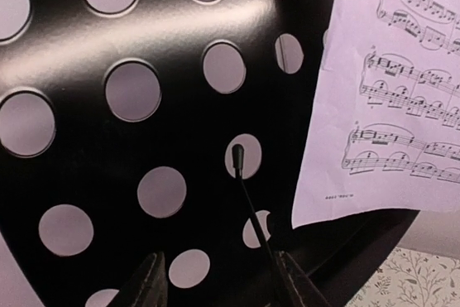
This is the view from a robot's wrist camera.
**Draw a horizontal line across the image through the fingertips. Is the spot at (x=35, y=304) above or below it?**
below

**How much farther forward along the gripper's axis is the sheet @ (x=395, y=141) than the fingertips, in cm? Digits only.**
9.1

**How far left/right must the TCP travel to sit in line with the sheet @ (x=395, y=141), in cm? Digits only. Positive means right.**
+12.8

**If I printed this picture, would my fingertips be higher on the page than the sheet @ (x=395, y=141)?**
no

